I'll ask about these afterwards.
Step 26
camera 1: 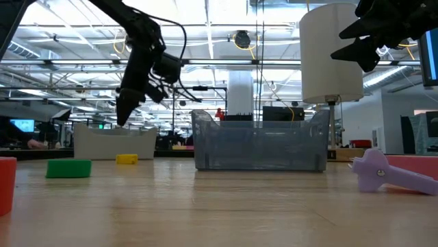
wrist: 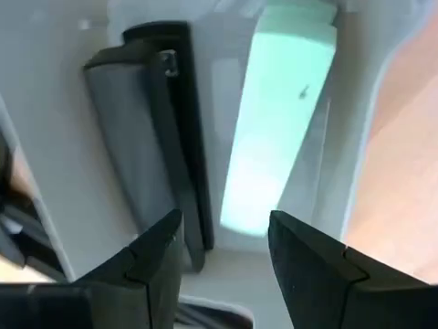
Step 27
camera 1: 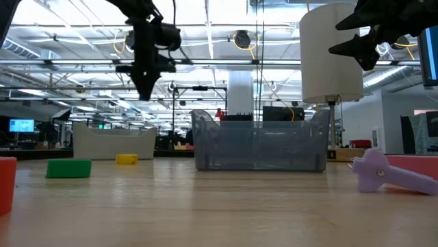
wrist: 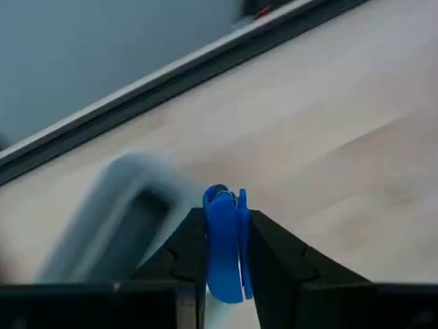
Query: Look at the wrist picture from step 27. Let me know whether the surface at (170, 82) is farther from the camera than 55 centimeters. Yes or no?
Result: no
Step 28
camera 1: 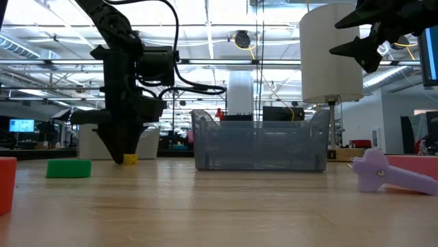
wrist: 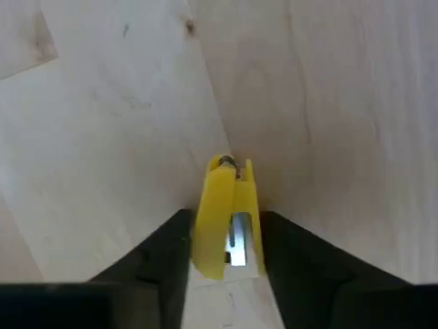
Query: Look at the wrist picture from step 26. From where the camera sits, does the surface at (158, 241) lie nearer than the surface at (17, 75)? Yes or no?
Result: yes
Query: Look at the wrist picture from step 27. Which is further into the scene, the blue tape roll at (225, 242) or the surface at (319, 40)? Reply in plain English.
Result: Of the blue tape roll at (225, 242) and the surface at (319, 40), the one farther from the camera is the surface at (319, 40).
